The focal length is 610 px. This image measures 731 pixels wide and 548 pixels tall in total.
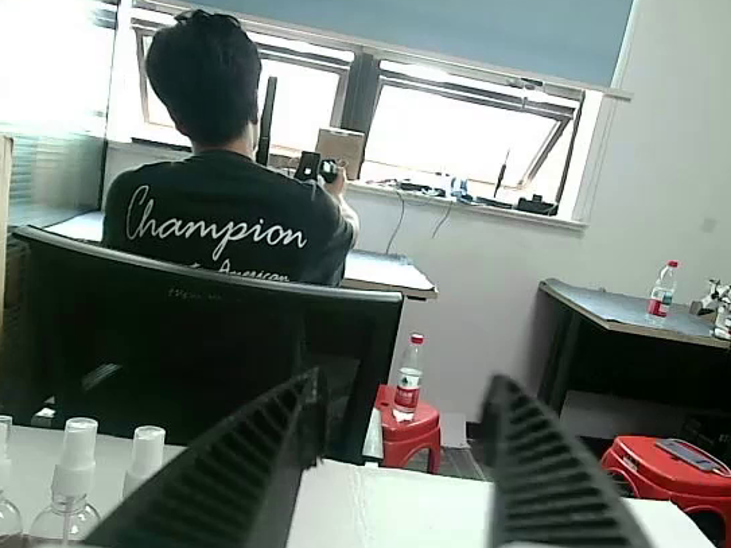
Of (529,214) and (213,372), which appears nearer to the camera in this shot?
(213,372)

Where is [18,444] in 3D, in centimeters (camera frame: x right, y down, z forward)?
(-33.6, 16.5, 58.4)

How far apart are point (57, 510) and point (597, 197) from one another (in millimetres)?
2204

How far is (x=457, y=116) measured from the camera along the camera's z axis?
227.5 centimetres

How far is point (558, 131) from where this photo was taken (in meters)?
2.285

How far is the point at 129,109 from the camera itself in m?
2.189

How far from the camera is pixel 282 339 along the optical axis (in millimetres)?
761

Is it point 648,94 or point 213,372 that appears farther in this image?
point 648,94

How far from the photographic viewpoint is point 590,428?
7.548 ft

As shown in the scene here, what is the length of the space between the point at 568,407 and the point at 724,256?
0.823m

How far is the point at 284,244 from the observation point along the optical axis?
96.6 cm

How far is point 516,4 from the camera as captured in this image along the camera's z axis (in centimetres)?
207.9

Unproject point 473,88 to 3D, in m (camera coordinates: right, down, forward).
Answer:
(0.393, -0.677, 2.239)

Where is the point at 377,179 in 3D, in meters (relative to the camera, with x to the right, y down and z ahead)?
(0.046, -0.357, 2.308)

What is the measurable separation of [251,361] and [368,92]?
1.648m

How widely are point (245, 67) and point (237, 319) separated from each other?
0.469m

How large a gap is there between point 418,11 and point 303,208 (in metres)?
1.380

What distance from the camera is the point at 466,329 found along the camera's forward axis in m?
2.361

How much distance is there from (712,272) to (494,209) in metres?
0.878

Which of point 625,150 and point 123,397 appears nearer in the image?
point 123,397

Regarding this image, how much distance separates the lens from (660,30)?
2165mm
